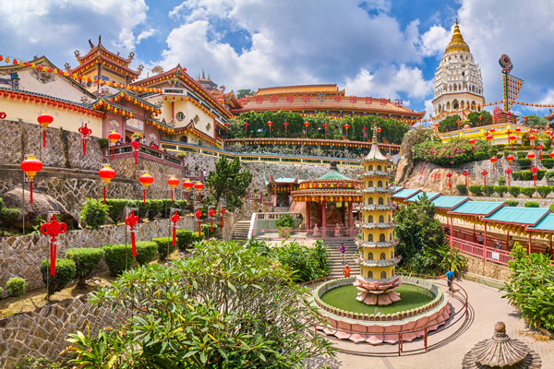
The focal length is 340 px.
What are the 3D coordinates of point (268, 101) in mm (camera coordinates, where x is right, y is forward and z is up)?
(-1491, 57875, 14047)

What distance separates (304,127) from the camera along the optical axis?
4972 centimetres

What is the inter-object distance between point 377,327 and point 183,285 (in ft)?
22.8

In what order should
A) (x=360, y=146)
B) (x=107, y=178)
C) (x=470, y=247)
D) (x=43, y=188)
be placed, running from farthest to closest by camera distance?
(x=360, y=146), (x=470, y=247), (x=43, y=188), (x=107, y=178)

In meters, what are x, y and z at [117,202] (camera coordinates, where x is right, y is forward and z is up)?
(-6.75, 14.44, -0.76)

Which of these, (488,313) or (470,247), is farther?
(470,247)

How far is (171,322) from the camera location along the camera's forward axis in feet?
21.2

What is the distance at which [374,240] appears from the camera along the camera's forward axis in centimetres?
1392

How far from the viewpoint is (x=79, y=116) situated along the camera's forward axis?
20016mm

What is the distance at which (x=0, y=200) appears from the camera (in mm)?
11039

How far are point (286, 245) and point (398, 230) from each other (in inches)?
242

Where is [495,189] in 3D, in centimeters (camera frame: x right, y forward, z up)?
(1806, 2816, -42)

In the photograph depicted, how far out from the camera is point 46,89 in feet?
72.7

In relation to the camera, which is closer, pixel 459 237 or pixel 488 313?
pixel 488 313

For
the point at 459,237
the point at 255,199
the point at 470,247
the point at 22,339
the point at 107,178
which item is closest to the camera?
the point at 22,339

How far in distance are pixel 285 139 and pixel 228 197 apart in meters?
21.6

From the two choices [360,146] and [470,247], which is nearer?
[470,247]

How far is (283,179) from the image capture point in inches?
1293

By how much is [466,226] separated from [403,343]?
13936 mm

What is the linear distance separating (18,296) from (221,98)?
48.5m

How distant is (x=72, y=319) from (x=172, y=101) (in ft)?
101

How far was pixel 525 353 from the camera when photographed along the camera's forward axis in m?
6.97

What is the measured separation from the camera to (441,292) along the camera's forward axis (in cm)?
1302
